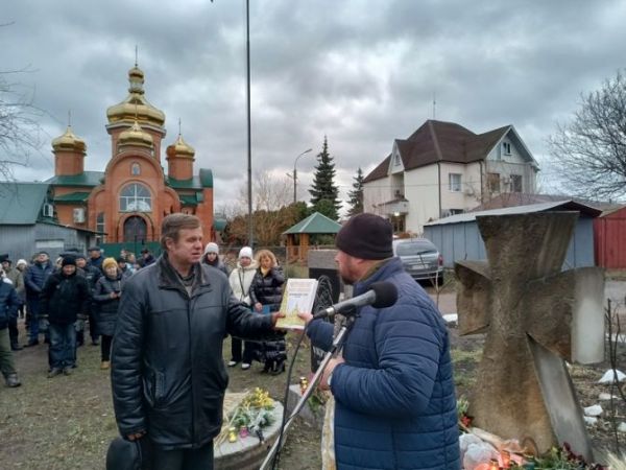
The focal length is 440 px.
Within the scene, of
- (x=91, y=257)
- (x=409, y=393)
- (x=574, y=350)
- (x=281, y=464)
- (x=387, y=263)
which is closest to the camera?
(x=409, y=393)

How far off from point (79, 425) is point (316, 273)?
392cm

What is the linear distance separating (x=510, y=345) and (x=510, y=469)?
2.97 ft

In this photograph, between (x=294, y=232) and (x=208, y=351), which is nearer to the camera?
(x=208, y=351)

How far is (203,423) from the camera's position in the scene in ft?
8.38

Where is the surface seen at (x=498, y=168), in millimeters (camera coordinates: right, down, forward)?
(14740, -5273, 35094)

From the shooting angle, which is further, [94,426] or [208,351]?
[94,426]

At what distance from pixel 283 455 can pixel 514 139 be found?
122ft

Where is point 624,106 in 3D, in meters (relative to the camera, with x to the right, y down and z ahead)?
(13.77, -5.70, 19.50)

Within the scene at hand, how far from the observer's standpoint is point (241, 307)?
2861 mm

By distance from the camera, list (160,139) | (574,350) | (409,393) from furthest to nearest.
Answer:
(160,139)
(574,350)
(409,393)

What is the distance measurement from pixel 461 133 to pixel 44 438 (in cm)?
3980

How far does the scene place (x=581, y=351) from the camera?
3.25 metres

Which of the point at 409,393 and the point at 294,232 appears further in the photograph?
the point at 294,232

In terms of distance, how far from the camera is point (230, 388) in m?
6.03

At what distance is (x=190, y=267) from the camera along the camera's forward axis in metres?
2.70

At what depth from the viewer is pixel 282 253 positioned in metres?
28.8

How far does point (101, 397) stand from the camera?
5859 mm

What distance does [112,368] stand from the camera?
96.0 inches

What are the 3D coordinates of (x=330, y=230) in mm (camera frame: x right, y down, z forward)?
(1010, -276, 25875)

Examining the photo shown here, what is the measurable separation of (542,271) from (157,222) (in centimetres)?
3821

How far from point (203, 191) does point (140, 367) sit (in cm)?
4246

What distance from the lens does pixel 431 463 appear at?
168 cm
